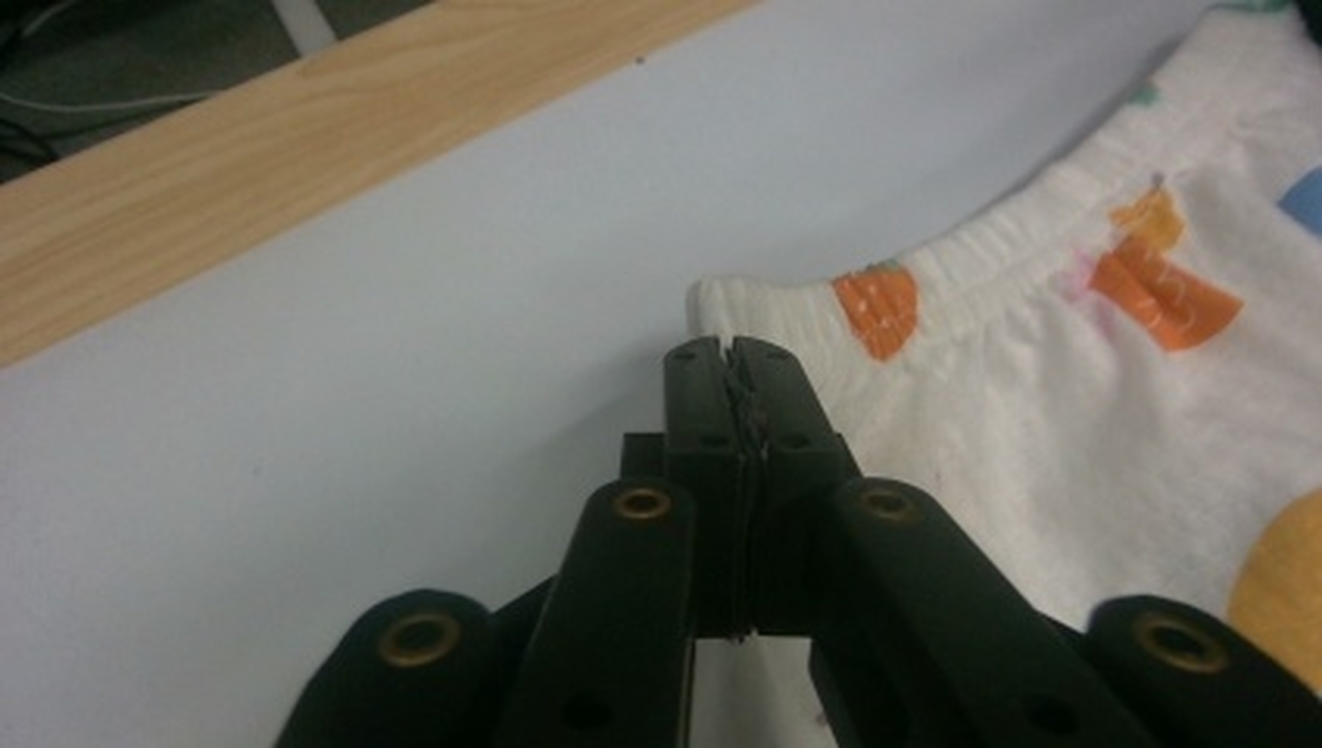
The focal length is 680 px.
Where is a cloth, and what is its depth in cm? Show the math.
Pixel: (1061, 366)
Opposite edges: (1011, 199), (1224, 604)
Span in the image = √((1224 - 1011)² + (604 - 199)²) = 458 px
Actual span ≈ 9.0 cm
Depth = focal length × actual span / span in the image = 680 × 9.0 / 458 = 13.4 cm
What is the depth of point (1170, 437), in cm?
11.9
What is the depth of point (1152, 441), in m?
0.119
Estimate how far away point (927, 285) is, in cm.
13.9
